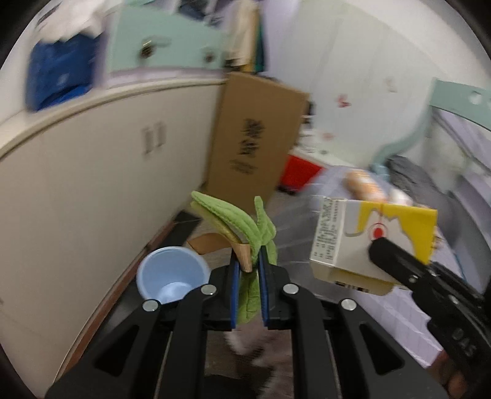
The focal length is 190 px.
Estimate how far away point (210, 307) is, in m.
0.070
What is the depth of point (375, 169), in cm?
137.3
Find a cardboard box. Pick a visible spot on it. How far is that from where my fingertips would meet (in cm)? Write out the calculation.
Where the fingertips would meet: at (246, 254), depth ≈ 13.1 cm
Cardboard box: at (261, 112), depth ≈ 88.5 cm
Forward = object depth − fingertip depth = 88.5 − 13.1 = 75.4 cm
Right of the fingertips ≈ 7.5 cm
Down from the fingertips ≈ -50.9 cm
Distance = √(forward² + right² + down²) = √(75.4² + 7.5² + (-50.9)²) = 91.3 cm
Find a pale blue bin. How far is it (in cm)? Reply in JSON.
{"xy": [169, 272], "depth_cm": 71.3}
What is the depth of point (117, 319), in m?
0.564
